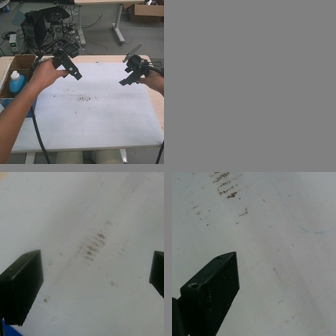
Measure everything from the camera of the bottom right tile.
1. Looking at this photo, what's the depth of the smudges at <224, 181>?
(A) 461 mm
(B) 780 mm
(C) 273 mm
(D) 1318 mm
(C)
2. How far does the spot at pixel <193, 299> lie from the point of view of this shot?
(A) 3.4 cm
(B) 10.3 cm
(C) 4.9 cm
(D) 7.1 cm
(D)
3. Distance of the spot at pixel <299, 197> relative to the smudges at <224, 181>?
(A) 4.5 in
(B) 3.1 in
(A)
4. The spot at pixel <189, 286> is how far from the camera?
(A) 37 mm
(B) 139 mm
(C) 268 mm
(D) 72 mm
(D)
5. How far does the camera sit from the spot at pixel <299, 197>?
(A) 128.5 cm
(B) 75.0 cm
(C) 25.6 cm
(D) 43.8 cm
(C)
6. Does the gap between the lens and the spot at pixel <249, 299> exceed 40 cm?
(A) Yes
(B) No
(B)
